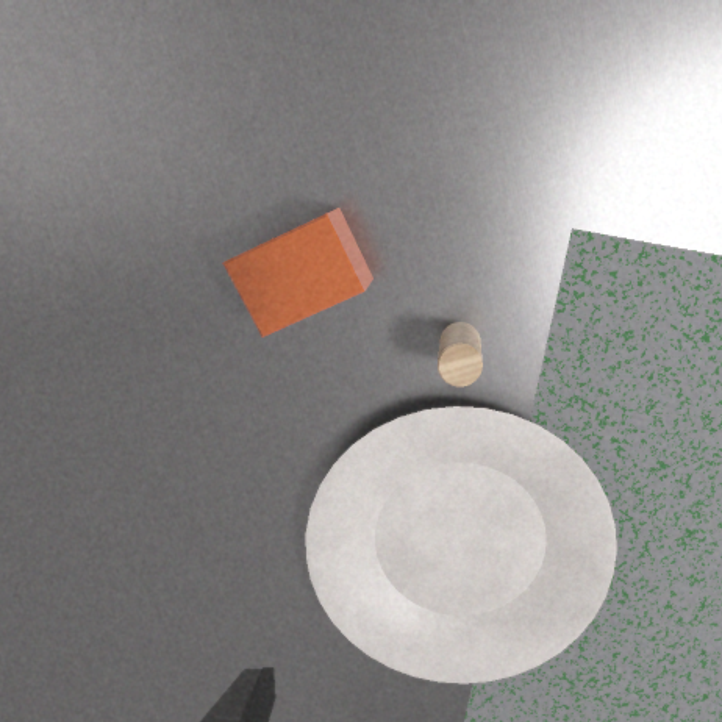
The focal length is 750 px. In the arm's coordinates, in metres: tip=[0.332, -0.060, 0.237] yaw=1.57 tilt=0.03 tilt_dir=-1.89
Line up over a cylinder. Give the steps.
Cylinder: at (460, 355)
Spot straight below the gripper: (486, 333)
Gap right in the picture ~ -0.015 m
Gap up in the picture ~ 0.000 m
Picture right, in the arm's axes = (cos(yaw), sin(yaw)) = (cos(1.57), sin(1.57)) = (0.001, 1.000)
Picture up, in the arm's axes = (-sin(yaw), cos(yaw)) = (-1.000, 0.001)
Move = gap right * picture right + gap up * picture up = -0.015 * (0.001, 1.000) + 0.000 * (-1.000, 0.001) = (0.000, -0.015) m
New position = tip + move = (0.332, -0.060) + (0.000, -0.015) = (0.332, -0.075) m
Length of the move = sqrt(0.000**2 + (-0.015)**2) = 0.015 m
Lined up to begin with (within 0.02 m)? 0.015 < 0.02, so yes
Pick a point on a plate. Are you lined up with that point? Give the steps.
Plate: at (461, 544)
Spot straight below the gripper: (486, 333)
Gap right in the picture ~ -0.010 m
Gap up in the picture ~ -0.133 m
Picture right, in the arm's axes = (cos(yaw), sin(yaw)) = (cos(1.57), sin(1.57)) = (0.001, 1.000)
Picture up, in the arm's axes = (-sin(yaw), cos(yaw)) = (-1.000, 0.001)
Move = gap right * picture right + gap up * picture up = -0.010 * (0.001, 1.000) + (-0.133) * (-1.000, 0.001) = (0.133, -0.010) m
New position = tip + move = (0.332, -0.060) + (0.133, -0.010) = (0.465, -0.070) m
Length of the move = sqrt(0.133**2 + (-0.010)**2) = 0.133 m
Lined up (within 0.02 m)? 0.133 >= 0.02, so no
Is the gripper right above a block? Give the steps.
Block: at (299, 272)
Spot straight below the gripper: (486, 333)
Gap right in the picture ~ -0.096 m
Gap up in the picture ~ 0.038 m
Picture right, in the arm's axes = (cos(yaw), sin(yaw)) = (cos(1.57), sin(1.57)) = (0.001, 1.000)
Picture up, in the arm's axes = (-sin(yaw), cos(yaw)) = (-1.000, 0.001)
Move = gap right * picture right + gap up * picture up = -0.096 * (0.001, 1.000) + 0.038 * (-1.000, 0.001) = (-0.038, -0.096) m
New position = tip + move = (0.332, -0.060) + (-0.038, -0.096) = (0.294, -0.156) m
Length of the move = sqrt((-0.038)**2 + (-0.096)**2) = 0.103 m
Lined up (within 0.02 m)? 0.103 >= 0.02, so no
